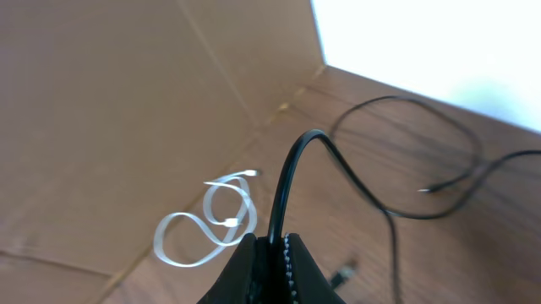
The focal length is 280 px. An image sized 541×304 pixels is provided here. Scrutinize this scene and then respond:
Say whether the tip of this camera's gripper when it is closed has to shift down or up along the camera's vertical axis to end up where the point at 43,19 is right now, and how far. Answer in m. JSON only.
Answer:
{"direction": "up", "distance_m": 0.176}

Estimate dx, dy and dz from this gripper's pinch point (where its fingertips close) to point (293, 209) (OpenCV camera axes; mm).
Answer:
(36, 62, 368)

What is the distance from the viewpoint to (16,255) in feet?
1.20

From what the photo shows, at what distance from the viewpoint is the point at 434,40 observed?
40.5cm

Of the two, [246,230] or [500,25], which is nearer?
[500,25]

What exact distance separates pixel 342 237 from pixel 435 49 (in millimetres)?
320

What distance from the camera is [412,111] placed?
49.3 cm

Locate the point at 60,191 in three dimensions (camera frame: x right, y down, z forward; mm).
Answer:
(-288, 53, 368)

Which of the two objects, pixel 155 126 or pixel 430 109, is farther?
pixel 430 109

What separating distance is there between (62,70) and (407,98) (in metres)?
0.53

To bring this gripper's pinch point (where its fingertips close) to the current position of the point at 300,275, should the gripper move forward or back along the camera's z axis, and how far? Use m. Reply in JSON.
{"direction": "back", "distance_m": 0.029}

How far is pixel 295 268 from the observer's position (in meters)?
0.07

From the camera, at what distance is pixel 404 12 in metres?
0.41

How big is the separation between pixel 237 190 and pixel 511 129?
45.6 cm

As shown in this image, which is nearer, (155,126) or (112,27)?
(112,27)

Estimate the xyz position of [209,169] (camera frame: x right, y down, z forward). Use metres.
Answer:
(-0.123, 0.033, 0.533)

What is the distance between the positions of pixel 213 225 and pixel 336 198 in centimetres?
22.1

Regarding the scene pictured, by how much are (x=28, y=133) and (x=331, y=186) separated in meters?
0.42

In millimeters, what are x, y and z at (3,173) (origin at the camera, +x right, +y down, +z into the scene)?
(-317, 25, 321)

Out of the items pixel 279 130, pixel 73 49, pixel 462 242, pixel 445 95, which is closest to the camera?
pixel 73 49

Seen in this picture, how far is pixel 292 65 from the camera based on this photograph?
56.1cm

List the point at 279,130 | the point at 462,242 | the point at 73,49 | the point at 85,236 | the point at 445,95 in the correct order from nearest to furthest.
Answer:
1. the point at 73,49
2. the point at 462,242
3. the point at 85,236
4. the point at 445,95
5. the point at 279,130

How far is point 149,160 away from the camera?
1.436 ft

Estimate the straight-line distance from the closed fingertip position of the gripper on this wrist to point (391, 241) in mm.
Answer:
349

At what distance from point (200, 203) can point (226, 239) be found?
10.1 cm

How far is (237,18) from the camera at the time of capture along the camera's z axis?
0.44m

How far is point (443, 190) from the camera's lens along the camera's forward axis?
40.1cm
